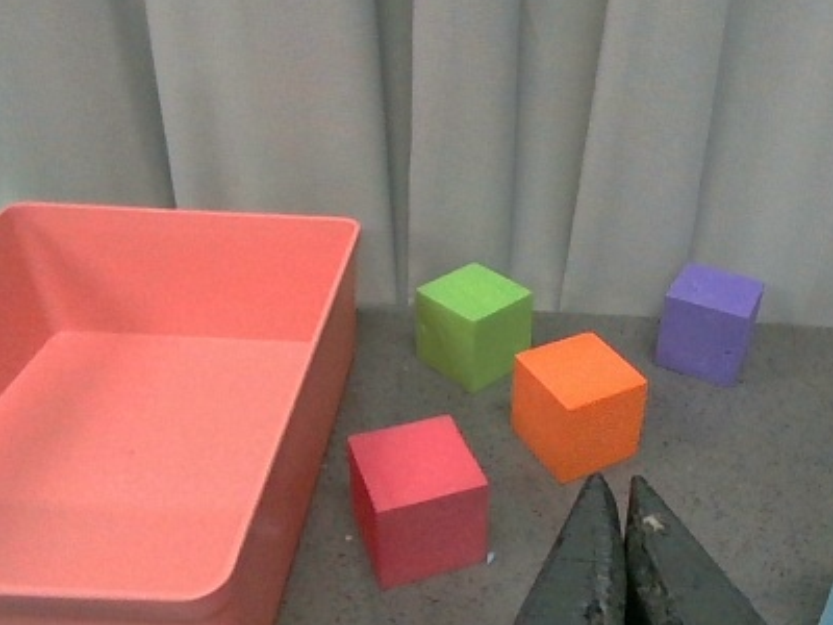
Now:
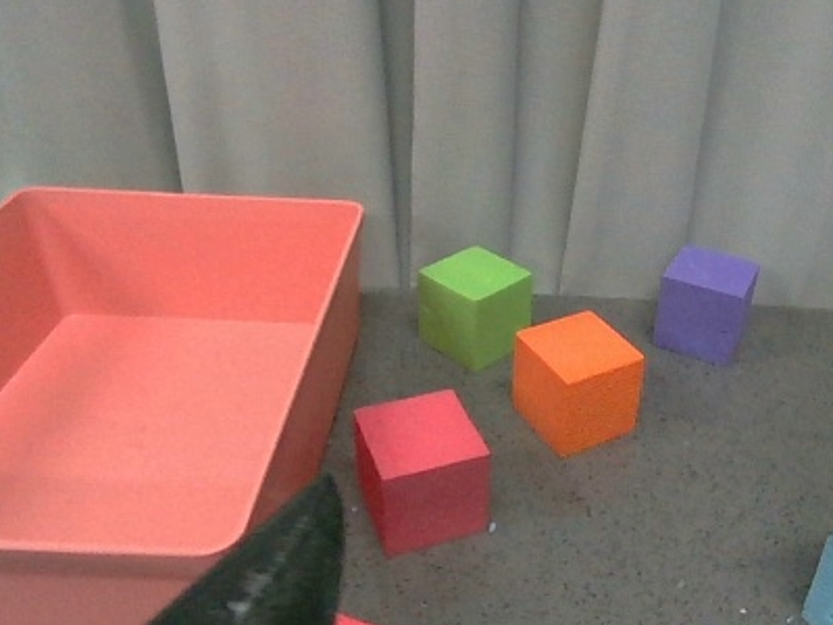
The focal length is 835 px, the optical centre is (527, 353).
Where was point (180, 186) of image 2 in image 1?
[173, 200]
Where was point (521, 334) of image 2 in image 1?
[521, 356]
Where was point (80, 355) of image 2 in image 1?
[69, 373]
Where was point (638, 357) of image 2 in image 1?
[640, 381]
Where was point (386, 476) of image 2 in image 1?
[380, 507]
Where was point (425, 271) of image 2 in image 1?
[423, 290]
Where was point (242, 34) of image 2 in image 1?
[237, 46]
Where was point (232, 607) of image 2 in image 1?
on the gripper
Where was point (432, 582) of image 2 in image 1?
[427, 616]
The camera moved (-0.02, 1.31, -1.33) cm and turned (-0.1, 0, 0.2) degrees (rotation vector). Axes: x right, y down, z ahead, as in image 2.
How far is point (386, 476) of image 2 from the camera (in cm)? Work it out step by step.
Same point in image 1: (380, 507)
Lens distortion: small
Without the rotation = (380, 507) rotated by (0.1, 0, -0.2) degrees = (381, 506)
Disparity in y = 506 - 476 = 30 px
Pixels from centre = 506 - 353 = 153 px
Depth = (focal length · move down - pixels from centre · move ahead) / disparity = (835 · 1.31 - 153 · (-1.33)) / 30 = (1093.85 - (-203.49)) / 30 = 1297.34 / 30 = 43.2 cm
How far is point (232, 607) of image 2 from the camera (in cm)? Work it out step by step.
Same point in image 1: it moves with the camera, so can't triangulate
Estimated depth ≈ 7.5 cm
